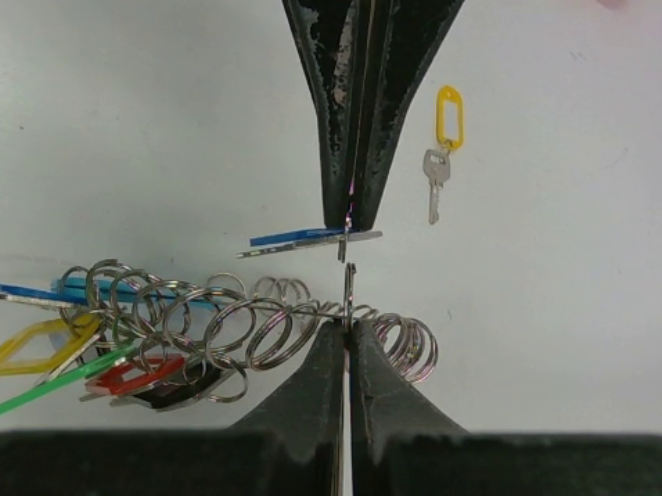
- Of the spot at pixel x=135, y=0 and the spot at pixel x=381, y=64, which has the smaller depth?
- the spot at pixel x=381, y=64
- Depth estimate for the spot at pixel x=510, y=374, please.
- roughly 16.2 inches
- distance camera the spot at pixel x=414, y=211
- roughly 14.5 inches
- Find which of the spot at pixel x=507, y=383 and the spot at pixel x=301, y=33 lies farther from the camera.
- the spot at pixel x=507, y=383
